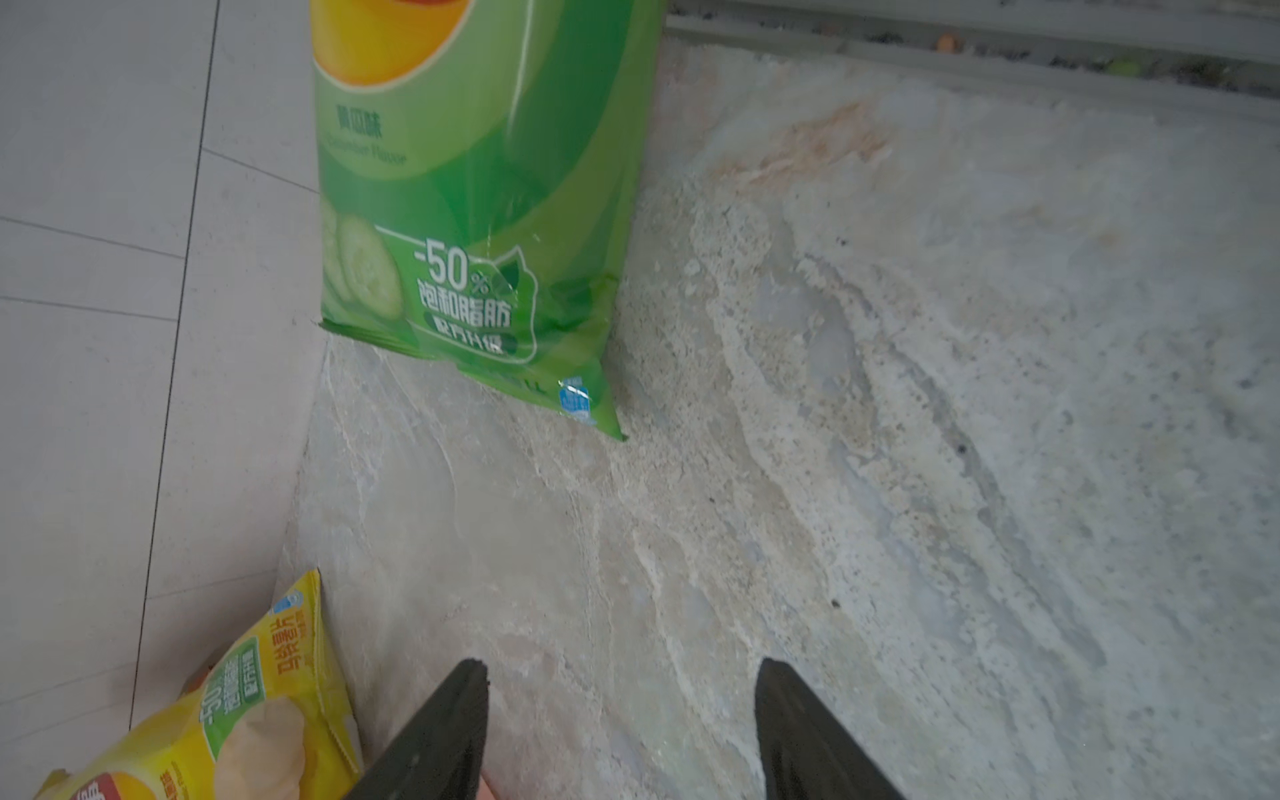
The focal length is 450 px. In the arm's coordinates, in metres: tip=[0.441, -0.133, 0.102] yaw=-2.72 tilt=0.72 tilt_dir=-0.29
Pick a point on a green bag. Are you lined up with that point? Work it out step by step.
Green bag: at (482, 104)
Spot straight below the gripper: (750, 566)
Gap right in the image: about -0.050 m
Gap up in the image: about 0.130 m
Image right, in the arm's axes = (cos(yaw), sin(yaw)) = (cos(-2.72), sin(-2.72)) = (-0.912, -0.409)
Image up, in the arm's axes = (-sin(yaw), cos(yaw)) = (0.409, -0.912)
Move = gap right * image right + gap up * image up = -0.050 * (-0.912, -0.409) + 0.130 * (0.409, -0.912) = (0.099, -0.098) m
Target = tip + move = (0.441, -0.133) + (0.099, -0.098) = (0.540, -0.231) m
Length of the move = sqrt(0.099^2 + (-0.098)^2) = 0.139 m
Lined up (within 0.02 m)? 0.139 >= 0.02, so no
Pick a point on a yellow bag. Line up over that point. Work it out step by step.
Yellow bag: at (255, 737)
Spot straight below the gripper: (750, 566)
Gap right in the image: about -0.262 m
Gap up in the image: about -0.123 m
Image right, in the arm's axes = (cos(yaw), sin(yaw)) = (cos(-2.72), sin(-2.72)) = (-0.912, -0.409)
Image up, in the arm's axes = (-sin(yaw), cos(yaw)) = (0.409, -0.912)
Move = gap right * image right + gap up * image up = -0.262 * (-0.912, -0.409) + (-0.123) * (0.409, -0.912) = (0.189, 0.219) m
Target = tip + move = (0.441, -0.133) + (0.189, 0.219) = (0.630, 0.086) m
Length of the move = sqrt(0.189^2 + 0.219^2) = 0.289 m
Already lined up (within 0.02 m)? 0.289 >= 0.02, so no
